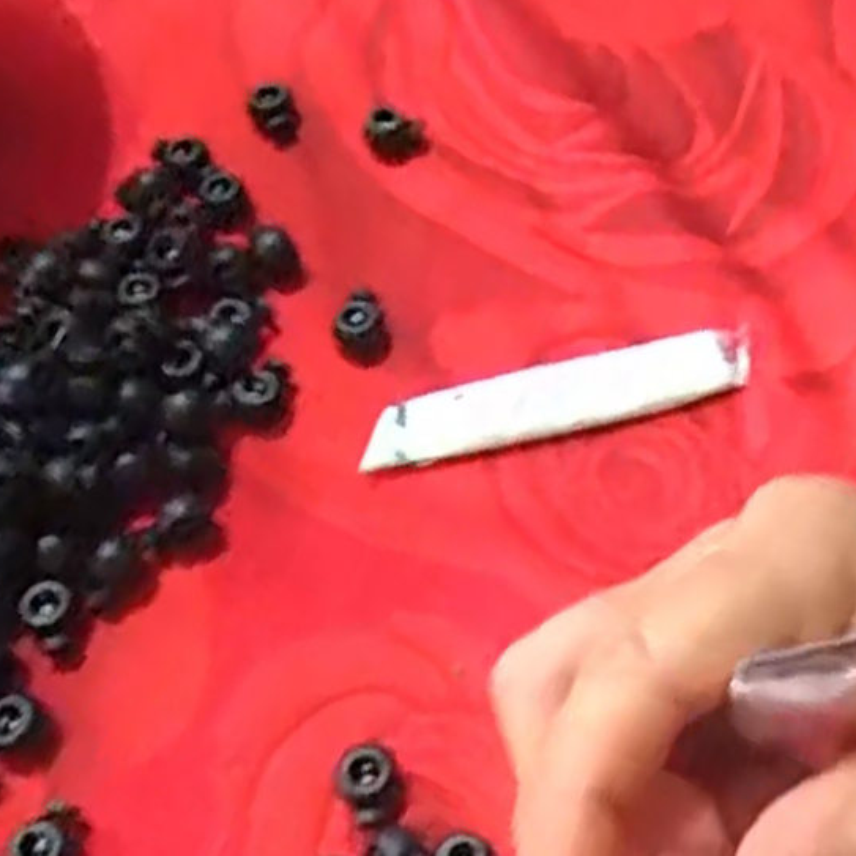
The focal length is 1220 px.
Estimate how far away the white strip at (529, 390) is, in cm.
34.7
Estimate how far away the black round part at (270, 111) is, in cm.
39.3
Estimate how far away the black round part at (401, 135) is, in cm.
39.3
